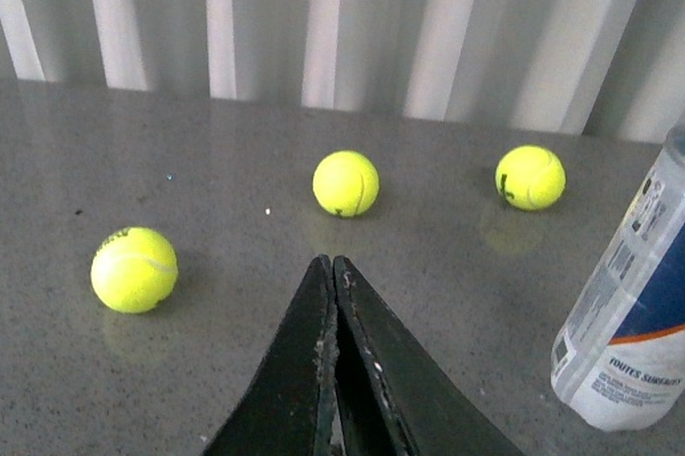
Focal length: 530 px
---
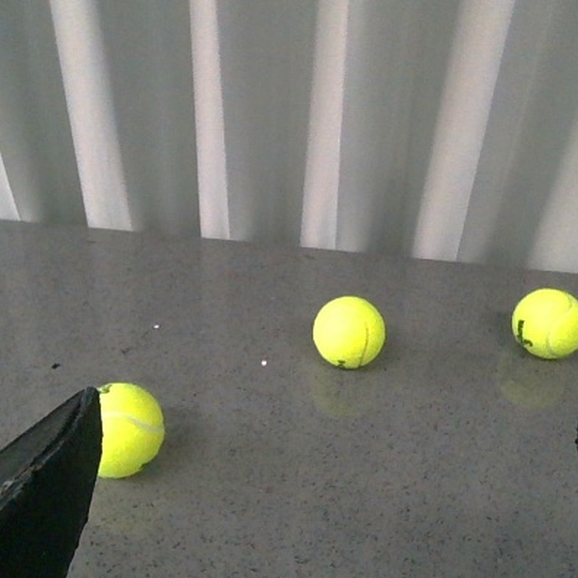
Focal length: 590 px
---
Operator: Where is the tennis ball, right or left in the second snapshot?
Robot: Right.
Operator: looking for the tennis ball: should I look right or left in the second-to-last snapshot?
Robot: Left.
